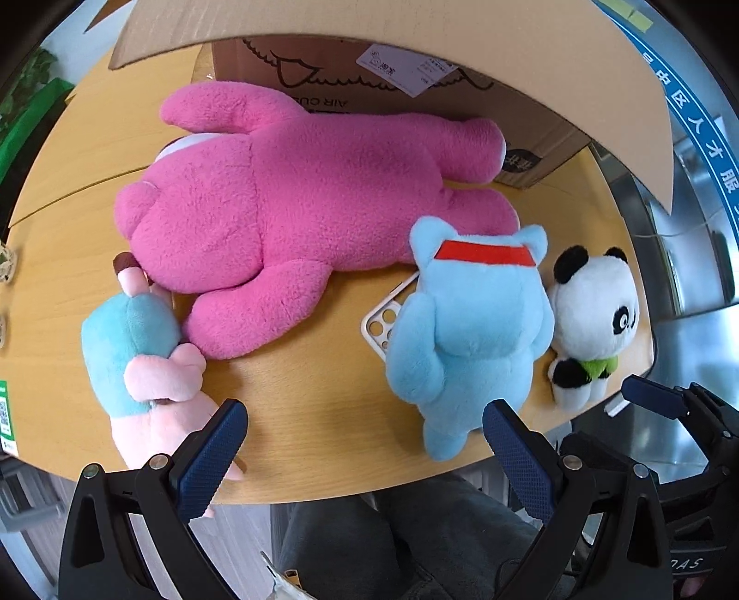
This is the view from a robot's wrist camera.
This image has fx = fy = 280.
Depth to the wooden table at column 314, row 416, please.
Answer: Roughly 25 centimetres from the viewpoint.
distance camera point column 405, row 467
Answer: 26 centimetres, roughly.
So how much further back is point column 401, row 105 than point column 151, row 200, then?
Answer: It's 9 centimetres farther away.
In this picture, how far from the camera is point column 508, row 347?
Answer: Approximately 19 centimetres.
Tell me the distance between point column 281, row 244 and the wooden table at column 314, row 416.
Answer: 16 centimetres or so.
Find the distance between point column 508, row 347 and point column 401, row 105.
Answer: The distance is about 26 centimetres.
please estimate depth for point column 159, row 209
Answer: About 15 centimetres from the camera.
